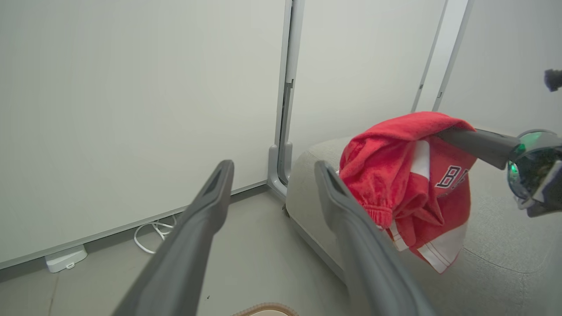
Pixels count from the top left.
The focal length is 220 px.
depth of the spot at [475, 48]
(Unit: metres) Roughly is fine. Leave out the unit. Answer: 1.08
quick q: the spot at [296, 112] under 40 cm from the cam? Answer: no
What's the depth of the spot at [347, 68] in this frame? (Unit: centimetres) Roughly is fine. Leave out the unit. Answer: 93
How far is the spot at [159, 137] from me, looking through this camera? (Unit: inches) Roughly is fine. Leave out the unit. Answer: 24
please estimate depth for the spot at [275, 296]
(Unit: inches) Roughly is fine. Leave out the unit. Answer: 22
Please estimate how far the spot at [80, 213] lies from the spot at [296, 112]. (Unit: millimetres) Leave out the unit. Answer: 754
